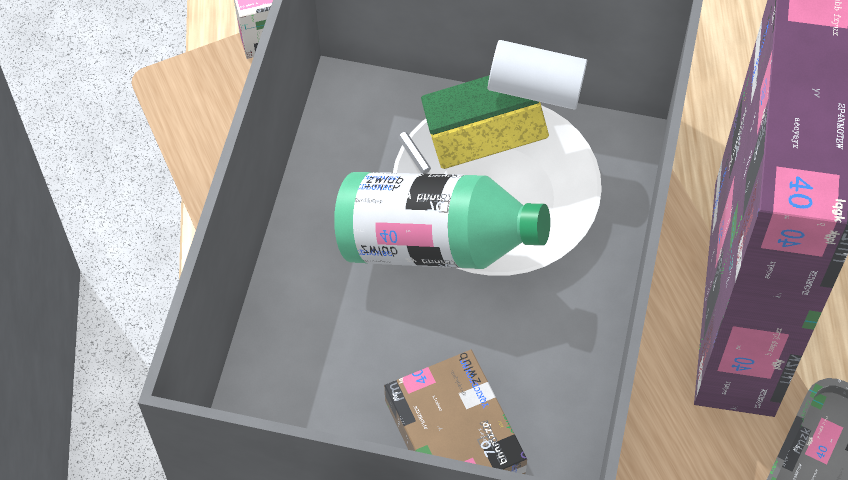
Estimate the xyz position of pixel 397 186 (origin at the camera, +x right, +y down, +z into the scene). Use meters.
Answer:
(-0.019, -0.039, 1.223)

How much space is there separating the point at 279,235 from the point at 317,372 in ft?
0.396

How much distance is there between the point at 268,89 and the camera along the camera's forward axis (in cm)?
122.2

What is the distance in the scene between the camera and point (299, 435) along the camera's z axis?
3.437ft

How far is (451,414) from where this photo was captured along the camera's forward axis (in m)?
1.202

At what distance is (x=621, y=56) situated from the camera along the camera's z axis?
1298mm

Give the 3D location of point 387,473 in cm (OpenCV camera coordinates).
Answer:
(-2.3, 14.7, 106.7)

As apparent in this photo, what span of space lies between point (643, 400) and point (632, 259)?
11.6 centimetres

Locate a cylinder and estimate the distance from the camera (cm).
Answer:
(537, 74), 123.2 cm

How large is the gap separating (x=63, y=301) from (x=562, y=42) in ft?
3.393

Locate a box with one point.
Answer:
[454,415]

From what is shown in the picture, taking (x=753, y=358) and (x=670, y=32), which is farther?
(x=670, y=32)

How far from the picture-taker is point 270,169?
4.205ft

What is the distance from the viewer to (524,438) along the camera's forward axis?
1225mm

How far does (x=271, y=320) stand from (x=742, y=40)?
45.9 cm

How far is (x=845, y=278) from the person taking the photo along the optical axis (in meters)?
1.292

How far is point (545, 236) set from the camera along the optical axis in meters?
1.211

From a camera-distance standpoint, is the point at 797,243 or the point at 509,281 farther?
the point at 509,281

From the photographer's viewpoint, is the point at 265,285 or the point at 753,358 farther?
the point at 265,285
